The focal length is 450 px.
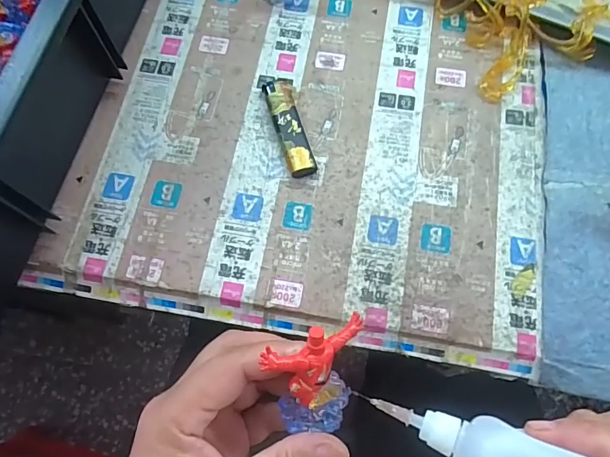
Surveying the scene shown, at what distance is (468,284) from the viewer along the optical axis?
297mm

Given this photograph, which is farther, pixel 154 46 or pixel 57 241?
pixel 154 46

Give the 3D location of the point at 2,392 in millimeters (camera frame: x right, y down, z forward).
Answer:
(-644, 350, 953)

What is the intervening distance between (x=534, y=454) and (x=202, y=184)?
0.252 metres

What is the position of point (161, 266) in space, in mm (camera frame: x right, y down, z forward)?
(-97, 25, 303)

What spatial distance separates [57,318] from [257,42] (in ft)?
2.818

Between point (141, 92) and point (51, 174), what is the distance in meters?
0.096

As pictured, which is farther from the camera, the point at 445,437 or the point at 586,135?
the point at 586,135

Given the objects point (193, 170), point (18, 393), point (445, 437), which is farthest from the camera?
point (18, 393)

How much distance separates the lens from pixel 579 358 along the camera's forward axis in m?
0.278

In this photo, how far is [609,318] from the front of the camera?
284 millimetres

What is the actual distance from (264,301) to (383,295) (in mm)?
79

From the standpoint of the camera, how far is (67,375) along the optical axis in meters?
0.962

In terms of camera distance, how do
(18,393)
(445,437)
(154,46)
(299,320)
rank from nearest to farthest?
(445,437) < (299,320) < (154,46) < (18,393)

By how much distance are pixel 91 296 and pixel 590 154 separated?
36.9cm

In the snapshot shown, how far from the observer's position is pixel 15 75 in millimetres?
242

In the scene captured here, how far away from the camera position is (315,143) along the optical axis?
334mm

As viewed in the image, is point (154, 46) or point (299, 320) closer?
point (299, 320)

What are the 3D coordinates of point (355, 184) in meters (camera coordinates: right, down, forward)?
(0.036, -0.032, 0.322)

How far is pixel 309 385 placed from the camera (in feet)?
0.661

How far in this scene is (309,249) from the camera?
30.6 cm

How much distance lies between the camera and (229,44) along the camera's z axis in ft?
1.201

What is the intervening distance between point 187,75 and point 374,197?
0.581 feet
